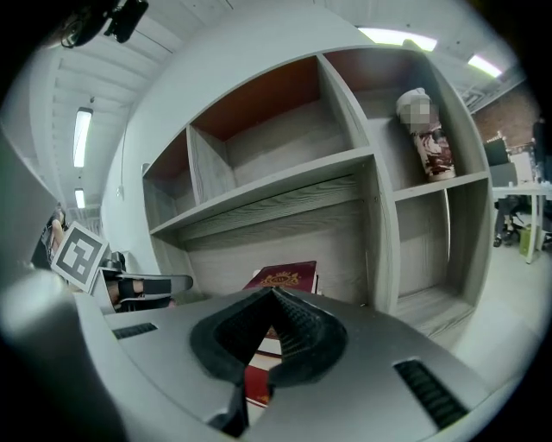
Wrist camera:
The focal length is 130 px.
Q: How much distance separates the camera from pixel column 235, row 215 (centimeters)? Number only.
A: 34.3
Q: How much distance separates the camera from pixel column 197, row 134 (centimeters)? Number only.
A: 24.9
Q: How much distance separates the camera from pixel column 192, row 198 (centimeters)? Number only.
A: 42.2
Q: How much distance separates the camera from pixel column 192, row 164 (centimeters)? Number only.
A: 23.3
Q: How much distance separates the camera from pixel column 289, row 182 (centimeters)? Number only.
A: 20.8
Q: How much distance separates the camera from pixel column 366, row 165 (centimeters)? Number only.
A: 16.5
